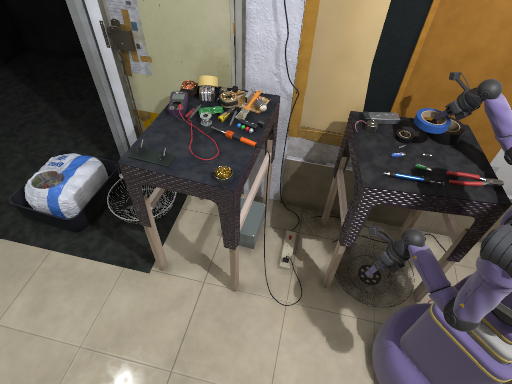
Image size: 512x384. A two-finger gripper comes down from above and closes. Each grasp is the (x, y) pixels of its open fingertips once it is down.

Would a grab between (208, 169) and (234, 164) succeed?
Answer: No

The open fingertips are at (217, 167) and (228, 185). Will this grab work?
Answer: Yes

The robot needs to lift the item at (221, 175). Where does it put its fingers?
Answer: [[210, 177], [236, 176]]

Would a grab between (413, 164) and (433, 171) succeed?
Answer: Yes

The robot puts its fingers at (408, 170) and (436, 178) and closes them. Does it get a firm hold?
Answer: No

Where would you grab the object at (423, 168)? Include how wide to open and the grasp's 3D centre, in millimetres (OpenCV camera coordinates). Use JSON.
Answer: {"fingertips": [[409, 165], [436, 172]], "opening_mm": 89, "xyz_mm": [562, -77, 1148]}

